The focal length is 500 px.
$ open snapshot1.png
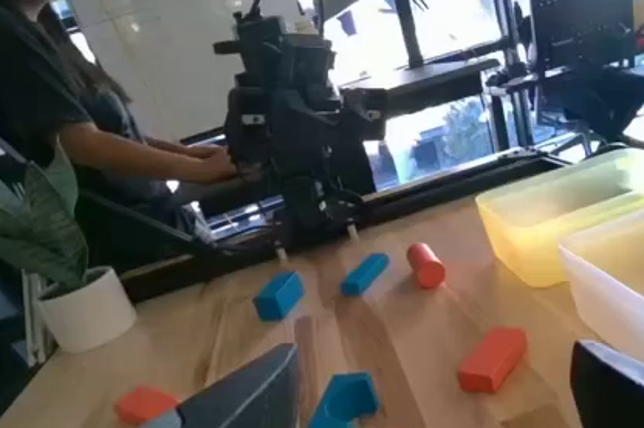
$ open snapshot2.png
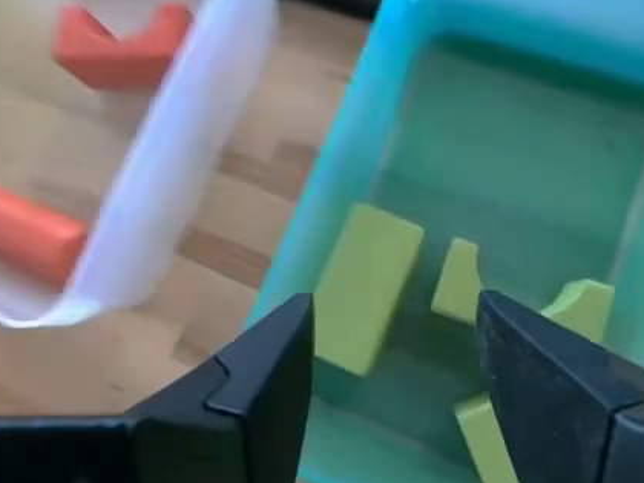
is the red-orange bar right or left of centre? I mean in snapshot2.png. left
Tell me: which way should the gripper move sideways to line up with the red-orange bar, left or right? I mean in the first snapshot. right
